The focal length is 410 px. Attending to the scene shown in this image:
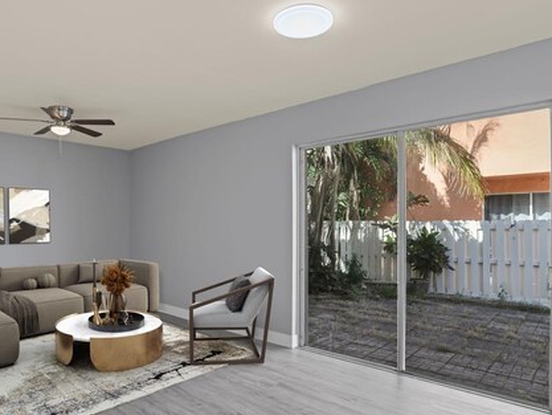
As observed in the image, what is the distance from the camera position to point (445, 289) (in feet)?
12.2

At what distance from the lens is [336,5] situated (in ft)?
8.29

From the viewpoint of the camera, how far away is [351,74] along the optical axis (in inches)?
145

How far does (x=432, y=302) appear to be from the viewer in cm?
372

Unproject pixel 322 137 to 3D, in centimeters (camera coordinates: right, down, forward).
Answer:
(47, -72, 434)

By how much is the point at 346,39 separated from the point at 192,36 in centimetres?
107

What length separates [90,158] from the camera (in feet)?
21.2

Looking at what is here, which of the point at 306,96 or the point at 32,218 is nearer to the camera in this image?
the point at 306,96

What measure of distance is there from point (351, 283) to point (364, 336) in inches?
21.4

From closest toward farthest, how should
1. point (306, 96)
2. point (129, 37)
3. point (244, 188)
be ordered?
point (129, 37)
point (306, 96)
point (244, 188)

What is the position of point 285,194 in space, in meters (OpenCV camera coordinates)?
(0.09, -0.14, 4.60)

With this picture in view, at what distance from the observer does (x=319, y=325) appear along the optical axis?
14.7 ft

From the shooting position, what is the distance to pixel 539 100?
312 cm

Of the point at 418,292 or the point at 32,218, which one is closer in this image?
the point at 418,292

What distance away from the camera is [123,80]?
3.66m

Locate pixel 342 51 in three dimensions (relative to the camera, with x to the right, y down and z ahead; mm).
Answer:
(485, -1162, 3178)

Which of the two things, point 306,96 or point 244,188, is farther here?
point 244,188

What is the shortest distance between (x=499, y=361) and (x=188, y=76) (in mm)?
3534

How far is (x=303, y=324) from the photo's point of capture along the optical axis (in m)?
4.51

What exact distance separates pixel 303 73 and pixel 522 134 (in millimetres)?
1777

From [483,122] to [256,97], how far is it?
6.81 feet

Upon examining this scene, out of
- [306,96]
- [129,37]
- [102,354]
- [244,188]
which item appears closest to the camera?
[129,37]

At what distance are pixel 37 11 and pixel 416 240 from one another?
3.38 metres
